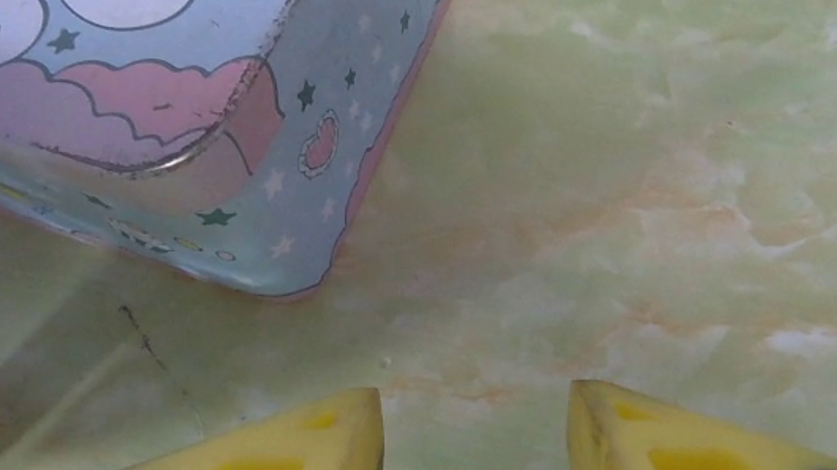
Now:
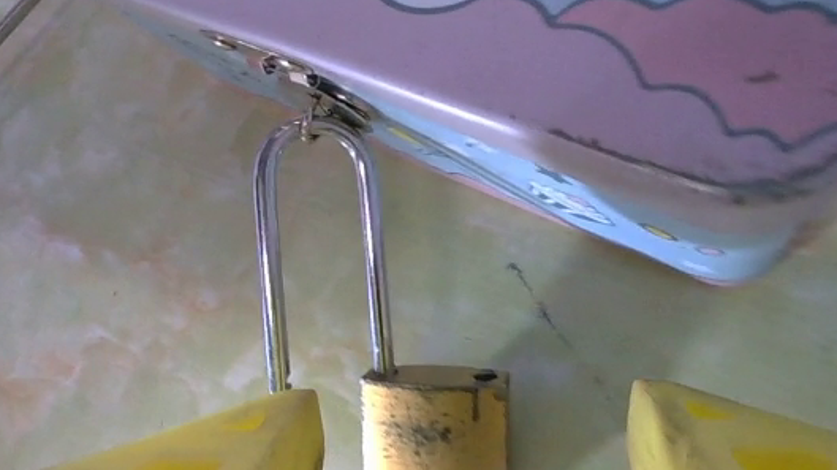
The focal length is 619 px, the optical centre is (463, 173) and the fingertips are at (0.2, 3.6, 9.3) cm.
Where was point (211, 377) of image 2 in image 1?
out of view
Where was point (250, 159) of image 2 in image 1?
out of view
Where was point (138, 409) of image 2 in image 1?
out of view
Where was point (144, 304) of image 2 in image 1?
out of view
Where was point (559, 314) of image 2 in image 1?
[158, 342]
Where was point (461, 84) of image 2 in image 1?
out of view
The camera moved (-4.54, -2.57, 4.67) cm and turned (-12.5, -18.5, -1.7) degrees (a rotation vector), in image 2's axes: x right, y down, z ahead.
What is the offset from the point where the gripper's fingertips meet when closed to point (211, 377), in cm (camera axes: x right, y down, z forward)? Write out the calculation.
Same point in image 1: out of view, so can't triangulate
Estimated depth ≈ 16.1 cm
Right of the camera = (x − centre x) × depth ÷ focal length = (211 − 463) × 16.1 ÷ 619 = -6.6 cm
Down from the camera = (y − centre y) × depth ÷ focal length = (377 − 173) × 16.1 ÷ 619 = 5.3 cm
From the fingertips = (right, down, depth) − fingertips = (-6.6, 5.3, 16.1) − (0.2, 3.6, 9.3) = (-6.8, 1.7, 6.8) cm
If I closed now, would that point be between the fingertips? no
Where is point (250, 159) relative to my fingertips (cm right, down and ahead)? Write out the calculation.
Same point in image 1: out of view, so can't triangulate
Estimated depth ≈ 17.9 cm
Right of the camera = (x − centre x) × depth ÷ focal length = (250 − 463) × 17.9 ÷ 619 = -6.2 cm
Down from the camera = (y − centre y) × depth ÷ focal length = (159 − 173) × 17.9 ÷ 619 = -0.4 cm
From the fingertips = (right, down, depth) − fingertips = (-6.2, -0.4, 17.9) − (0.2, 3.6, 9.3) = (-6.4, -4.0, 8.6) cm
If I closed now, would that point be between the fingertips? no
